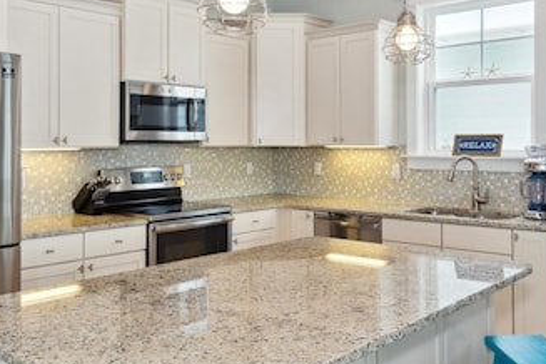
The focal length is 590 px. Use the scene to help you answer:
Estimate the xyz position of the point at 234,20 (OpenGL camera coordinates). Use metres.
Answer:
(-0.14, 0.60, -2.14)

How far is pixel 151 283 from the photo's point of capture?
2.08 m

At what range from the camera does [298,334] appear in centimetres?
153

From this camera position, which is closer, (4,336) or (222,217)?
(4,336)

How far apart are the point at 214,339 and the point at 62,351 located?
14.1 inches

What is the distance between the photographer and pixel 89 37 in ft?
12.4

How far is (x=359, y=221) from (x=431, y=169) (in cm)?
72

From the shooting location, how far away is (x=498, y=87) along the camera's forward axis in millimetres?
4314

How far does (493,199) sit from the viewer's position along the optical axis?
4.27 metres

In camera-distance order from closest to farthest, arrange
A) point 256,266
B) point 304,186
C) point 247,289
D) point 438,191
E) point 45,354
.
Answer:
point 45,354
point 247,289
point 256,266
point 438,191
point 304,186

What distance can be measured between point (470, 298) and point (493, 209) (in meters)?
2.54

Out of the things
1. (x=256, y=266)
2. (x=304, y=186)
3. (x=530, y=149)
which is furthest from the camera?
(x=304, y=186)

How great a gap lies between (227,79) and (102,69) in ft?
3.90

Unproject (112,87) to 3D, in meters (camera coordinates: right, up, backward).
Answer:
(-1.08, 0.64, -3.92)

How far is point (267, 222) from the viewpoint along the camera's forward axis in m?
4.82

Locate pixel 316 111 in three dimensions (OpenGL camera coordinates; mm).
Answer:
(363, 601, -4934)

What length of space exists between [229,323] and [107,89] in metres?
2.67

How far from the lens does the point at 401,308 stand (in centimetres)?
177

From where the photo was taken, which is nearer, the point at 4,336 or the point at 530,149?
the point at 4,336

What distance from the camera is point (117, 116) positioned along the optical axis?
3962 mm

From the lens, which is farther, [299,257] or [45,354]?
[299,257]

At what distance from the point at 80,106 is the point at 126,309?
2340mm

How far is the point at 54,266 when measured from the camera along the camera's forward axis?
3.37m
